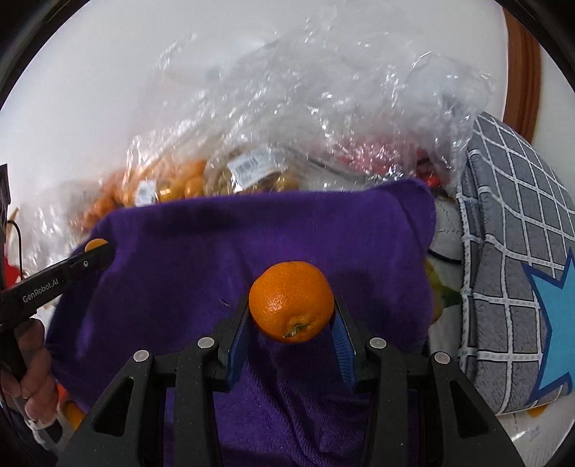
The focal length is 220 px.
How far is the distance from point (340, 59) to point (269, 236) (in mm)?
181

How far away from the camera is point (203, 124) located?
24.7 centimetres

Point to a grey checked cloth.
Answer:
(510, 252)

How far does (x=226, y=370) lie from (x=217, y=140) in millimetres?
261

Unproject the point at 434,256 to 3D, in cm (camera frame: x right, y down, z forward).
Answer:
(12.0, 1.1, 15.8)

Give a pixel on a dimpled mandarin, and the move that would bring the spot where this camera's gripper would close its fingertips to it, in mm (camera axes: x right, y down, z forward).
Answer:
[291, 301], offset (-1, -11, -33)

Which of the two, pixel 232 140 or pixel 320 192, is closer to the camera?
pixel 320 192

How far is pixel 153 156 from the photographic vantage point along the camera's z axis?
258 mm

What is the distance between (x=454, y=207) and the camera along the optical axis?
190mm

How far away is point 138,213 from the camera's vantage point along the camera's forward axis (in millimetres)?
206

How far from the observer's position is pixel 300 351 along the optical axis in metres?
0.123

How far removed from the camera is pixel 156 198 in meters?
0.234

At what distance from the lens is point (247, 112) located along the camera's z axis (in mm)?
227

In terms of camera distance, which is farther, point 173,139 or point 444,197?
point 173,139

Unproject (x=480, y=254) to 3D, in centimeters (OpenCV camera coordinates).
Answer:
(13.8, 0.8, 11.8)

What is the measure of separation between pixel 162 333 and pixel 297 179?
7.16 inches

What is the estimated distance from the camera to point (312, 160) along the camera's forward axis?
0.206 meters

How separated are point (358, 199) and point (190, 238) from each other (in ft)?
0.519

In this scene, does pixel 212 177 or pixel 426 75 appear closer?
pixel 426 75
